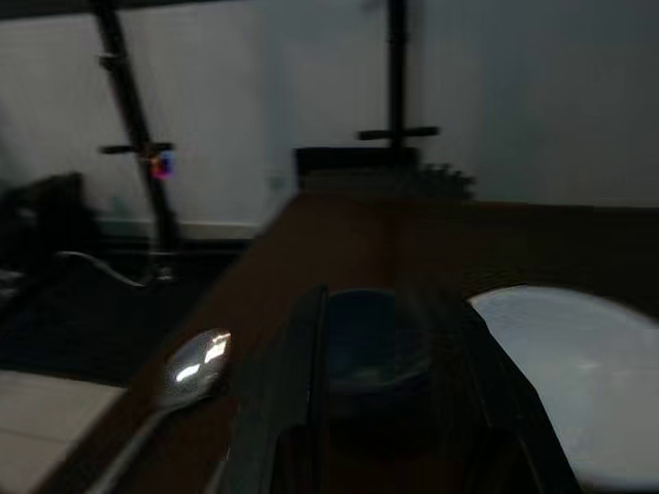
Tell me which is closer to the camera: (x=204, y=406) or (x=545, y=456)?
(x=545, y=456)

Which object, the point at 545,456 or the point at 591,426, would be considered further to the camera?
the point at 591,426

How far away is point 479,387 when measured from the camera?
0.07 meters

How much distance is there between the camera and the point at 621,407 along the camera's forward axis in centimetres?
27.5

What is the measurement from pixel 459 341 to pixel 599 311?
0.961 feet

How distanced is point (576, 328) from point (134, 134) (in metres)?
1.39

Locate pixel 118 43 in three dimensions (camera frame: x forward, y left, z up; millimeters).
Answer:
(1265, 636, 596)

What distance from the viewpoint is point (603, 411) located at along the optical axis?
10.81 inches

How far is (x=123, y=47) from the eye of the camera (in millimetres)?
1280

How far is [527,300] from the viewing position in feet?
1.09

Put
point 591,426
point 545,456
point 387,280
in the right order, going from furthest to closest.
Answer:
point 387,280
point 591,426
point 545,456

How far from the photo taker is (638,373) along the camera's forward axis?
28.6 centimetres

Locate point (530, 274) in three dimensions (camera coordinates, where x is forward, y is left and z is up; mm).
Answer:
(422, -201, -33)

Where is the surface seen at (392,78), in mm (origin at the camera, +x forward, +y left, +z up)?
(1236, -183, 479)

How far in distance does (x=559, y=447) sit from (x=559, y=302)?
0.29m

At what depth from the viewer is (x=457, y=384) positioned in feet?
0.25

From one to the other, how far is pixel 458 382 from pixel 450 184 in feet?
4.14

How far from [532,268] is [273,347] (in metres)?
0.41

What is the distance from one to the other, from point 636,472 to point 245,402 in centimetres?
25.3

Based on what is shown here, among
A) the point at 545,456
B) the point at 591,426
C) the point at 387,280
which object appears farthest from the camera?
the point at 387,280

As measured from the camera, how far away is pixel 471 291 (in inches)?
15.87

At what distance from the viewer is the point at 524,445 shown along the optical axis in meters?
0.06

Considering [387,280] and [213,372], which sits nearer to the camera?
[213,372]
